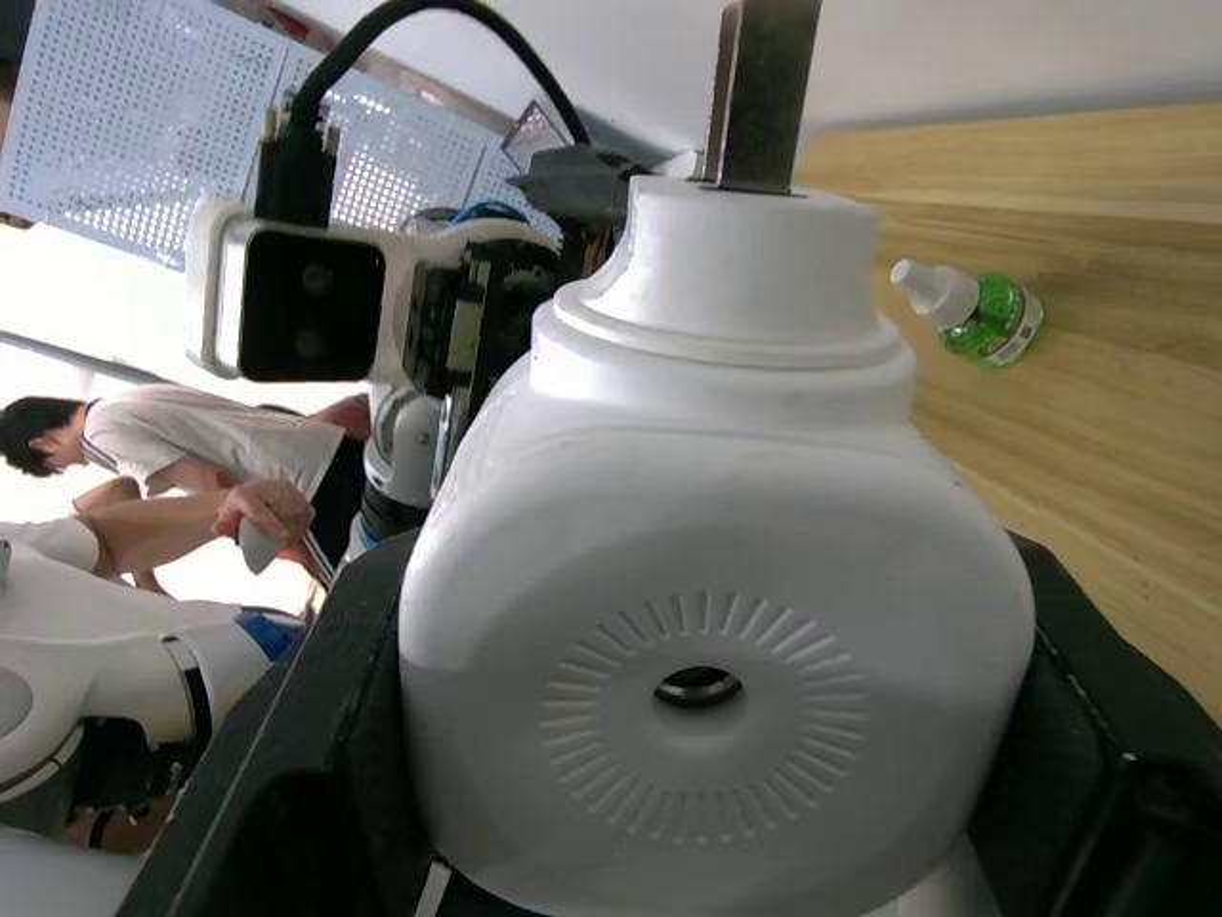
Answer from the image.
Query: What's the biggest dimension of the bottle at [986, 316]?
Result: About 77 mm, I think.
